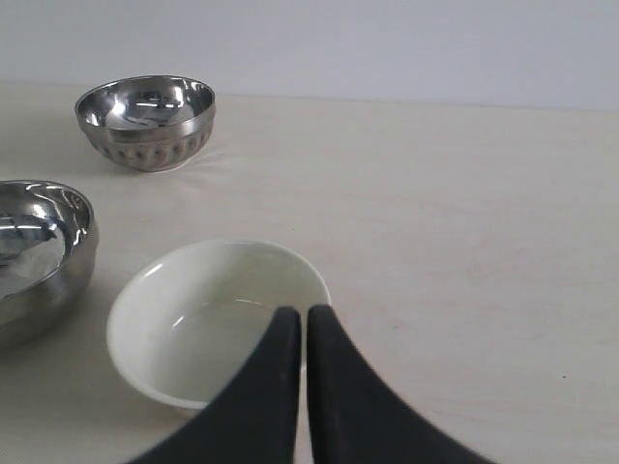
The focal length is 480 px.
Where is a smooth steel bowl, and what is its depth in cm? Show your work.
Location: (34, 254)
Opposite edges: (49, 181), (49, 329)
Span in pixels = 329 − 181 = 148 px
Physical span ≈ 10.8 cm
Distance = focal length × physical span ÷ span in pixels = 480 × 10.8 ÷ 148 = 35.0 cm
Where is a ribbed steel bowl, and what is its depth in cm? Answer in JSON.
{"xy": [147, 119], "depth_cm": 53.4}
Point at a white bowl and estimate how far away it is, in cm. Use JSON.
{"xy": [212, 317], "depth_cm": 34.5}
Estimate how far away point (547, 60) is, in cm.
60.8
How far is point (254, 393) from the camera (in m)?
0.077
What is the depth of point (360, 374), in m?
0.084
